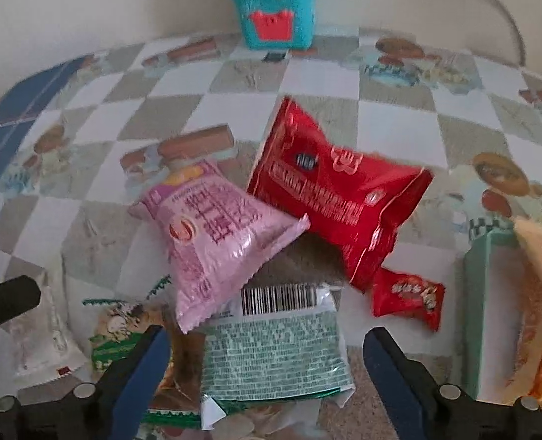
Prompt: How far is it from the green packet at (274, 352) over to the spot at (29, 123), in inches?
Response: ~17 in.

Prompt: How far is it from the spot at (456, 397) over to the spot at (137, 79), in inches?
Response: ~15 in.

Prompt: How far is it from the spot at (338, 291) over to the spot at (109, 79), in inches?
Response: ~14 in.

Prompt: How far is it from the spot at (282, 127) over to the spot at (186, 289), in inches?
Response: ~3 in.

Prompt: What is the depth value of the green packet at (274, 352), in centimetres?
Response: ~12 cm.

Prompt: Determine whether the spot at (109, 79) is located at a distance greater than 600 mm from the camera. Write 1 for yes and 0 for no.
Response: 0

